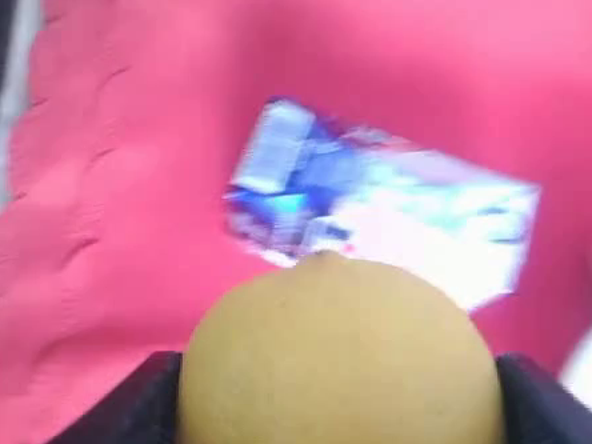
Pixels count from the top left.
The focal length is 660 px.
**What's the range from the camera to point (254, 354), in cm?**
approx. 9.8 cm

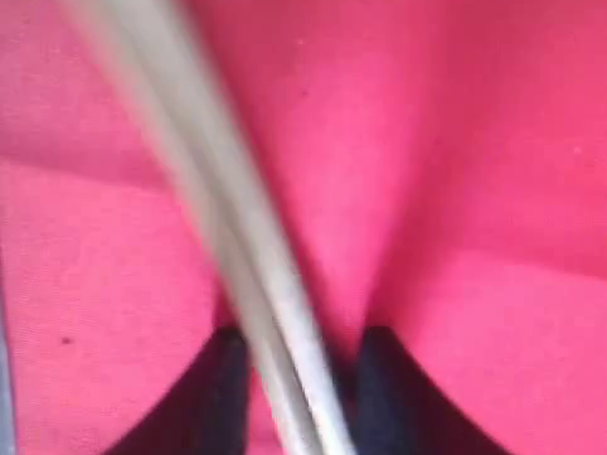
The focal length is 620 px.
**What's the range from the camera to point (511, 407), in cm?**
approx. 12.3 cm

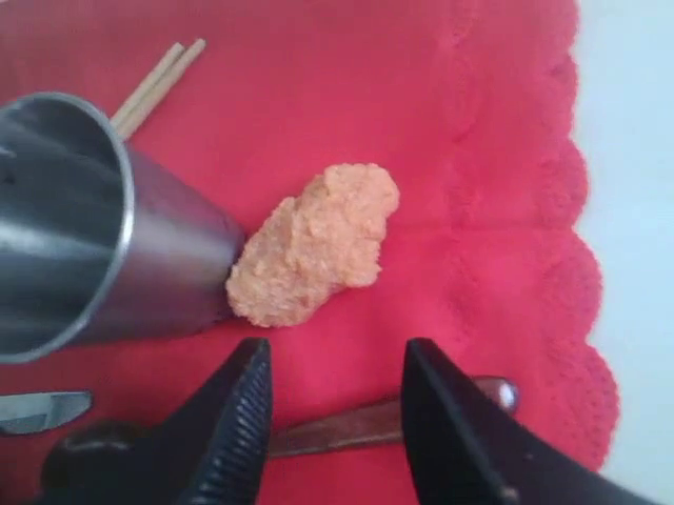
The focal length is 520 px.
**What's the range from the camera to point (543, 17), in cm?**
approx. 18.8 cm

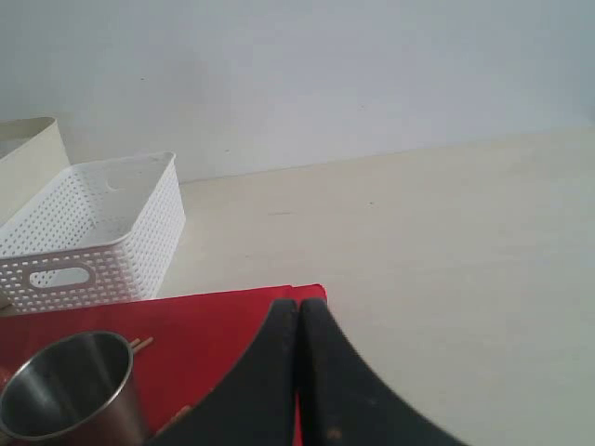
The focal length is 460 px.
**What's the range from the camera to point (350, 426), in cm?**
approx. 6.5 cm

